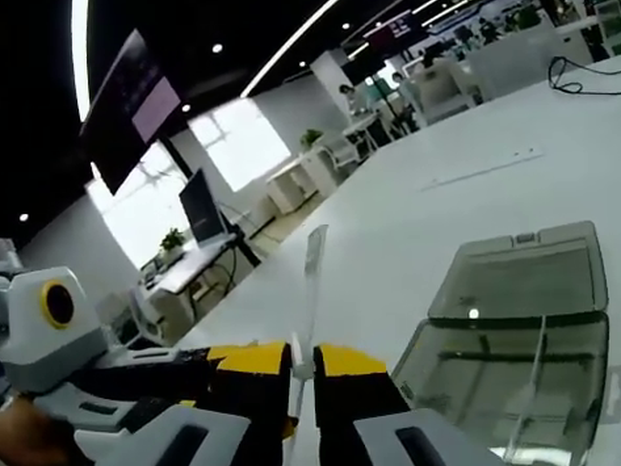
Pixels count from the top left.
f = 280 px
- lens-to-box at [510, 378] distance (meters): 0.15
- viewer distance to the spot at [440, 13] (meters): 4.28
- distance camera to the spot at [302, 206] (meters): 4.86
